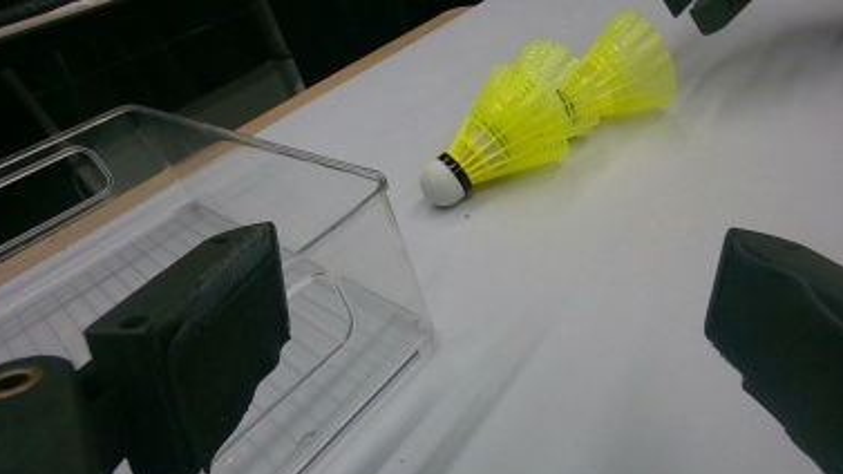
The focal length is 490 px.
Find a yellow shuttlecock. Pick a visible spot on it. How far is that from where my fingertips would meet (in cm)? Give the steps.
Where the fingertips would meet: pixel (507, 295), depth ≈ 11.2 cm
Yellow shuttlecock: pixel (622, 83), depth ≈ 29.4 cm
Ahead = object depth - fingertip depth = 29.4 - 11.2 = 18.2 cm
Right of the fingertips ≈ 8.8 cm
Down from the fingertips ≈ -11.8 cm
Straight-line distance = √(ahead² + right² + down²) = √(18.2² + 8.8² + (-11.8)²) = 23.4 cm
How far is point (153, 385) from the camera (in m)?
0.066
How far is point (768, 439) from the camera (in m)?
0.149
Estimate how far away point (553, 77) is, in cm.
27.9
